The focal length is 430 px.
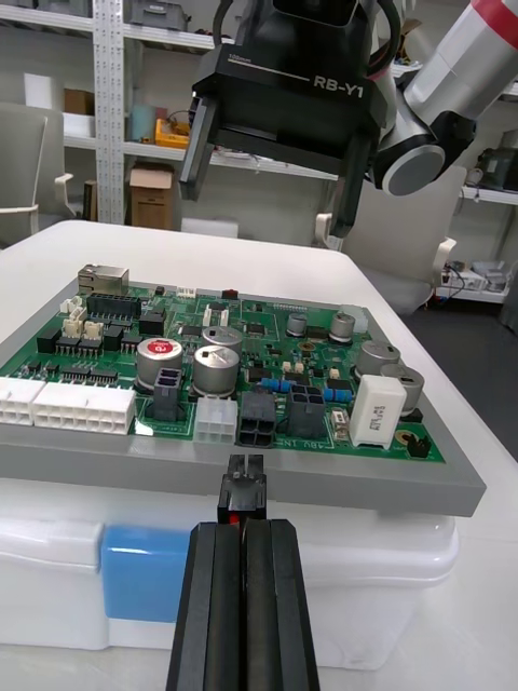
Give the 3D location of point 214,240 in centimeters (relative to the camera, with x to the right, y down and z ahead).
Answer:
(-10.1, -25.3, 103.6)

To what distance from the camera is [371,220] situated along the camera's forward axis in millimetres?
1920

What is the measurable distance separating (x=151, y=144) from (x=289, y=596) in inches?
115.19

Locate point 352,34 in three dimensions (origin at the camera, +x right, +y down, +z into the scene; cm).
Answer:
(5.7, -18.3, 24.8)

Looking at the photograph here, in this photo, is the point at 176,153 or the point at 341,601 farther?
the point at 176,153

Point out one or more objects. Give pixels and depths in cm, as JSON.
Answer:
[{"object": "black socket", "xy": [256, 416], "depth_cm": 14.1}]

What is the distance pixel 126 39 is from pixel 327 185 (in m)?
1.500

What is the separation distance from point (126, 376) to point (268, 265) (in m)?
0.745

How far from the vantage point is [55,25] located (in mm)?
2405

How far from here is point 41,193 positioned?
1962 mm

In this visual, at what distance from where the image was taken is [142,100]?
281.2cm

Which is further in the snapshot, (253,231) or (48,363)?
(253,231)

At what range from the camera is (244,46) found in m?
0.243

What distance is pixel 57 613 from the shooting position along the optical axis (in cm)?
20.0

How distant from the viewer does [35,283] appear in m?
0.650

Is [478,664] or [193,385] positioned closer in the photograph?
[193,385]

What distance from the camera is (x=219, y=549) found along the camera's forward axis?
0.302 feet

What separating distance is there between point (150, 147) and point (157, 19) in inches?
26.58
